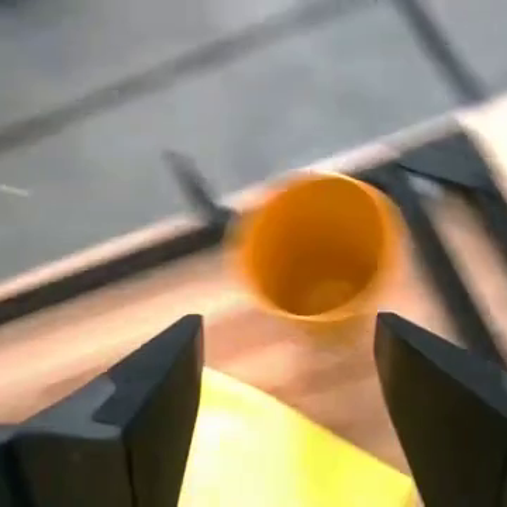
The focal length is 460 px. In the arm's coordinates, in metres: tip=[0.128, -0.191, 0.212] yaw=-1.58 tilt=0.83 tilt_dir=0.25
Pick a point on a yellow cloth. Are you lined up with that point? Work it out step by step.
Yellow cloth: at (268, 462)
Going straight down, the gripper lands at: (359, 416)
Error right in the image: about -0.060 m
Error up in the image: about -0.029 m
Image right, in the arm's axes = (cos(yaw), sin(yaw)) = (cos(-1.58), sin(-1.58)) = (-0.009, -1.000)
Image up, in the arm's axes = (-sin(yaw), cos(yaw)) = (1.000, -0.009)
Move = error right * image right + error up * image up = -0.060 * (-0.009, -1.000) + (-0.029) * (1.000, -0.009) = (-0.028, 0.060) m
Target = tip + move = (0.128, -0.191) + (-0.028, 0.060) = (0.100, -0.131) m
Distance to move = sqrt((-0.028)^2 + 0.060^2) = 0.066 m
Lined up (within 0.02 m)? 0.066 >= 0.02, so no
